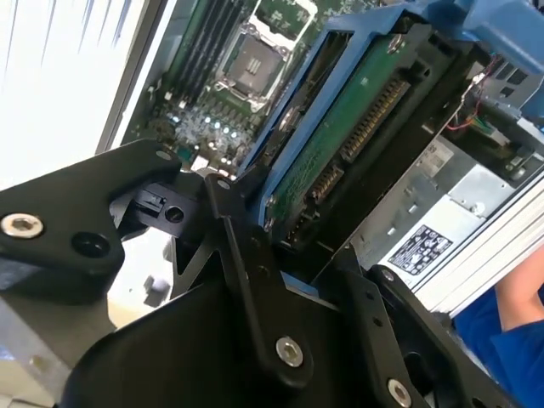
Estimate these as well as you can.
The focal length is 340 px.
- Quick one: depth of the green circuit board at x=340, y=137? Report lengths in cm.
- 10.6 centimeters.
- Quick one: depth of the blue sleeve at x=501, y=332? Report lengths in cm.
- 83.9 centimeters.
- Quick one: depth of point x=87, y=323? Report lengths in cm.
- 6.4 centimeters.
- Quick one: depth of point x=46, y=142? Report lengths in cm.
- 51.3 centimeters.
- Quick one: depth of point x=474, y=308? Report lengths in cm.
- 95.3 centimeters.
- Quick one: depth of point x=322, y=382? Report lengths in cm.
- 7.1 centimeters.
